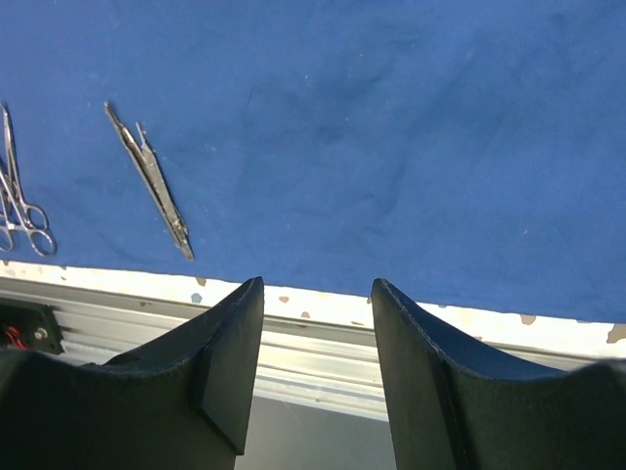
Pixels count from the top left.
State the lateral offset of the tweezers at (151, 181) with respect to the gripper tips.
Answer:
Should be 139 mm left.
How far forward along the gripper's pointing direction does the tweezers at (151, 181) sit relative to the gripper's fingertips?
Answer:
About 159 mm, forward only.
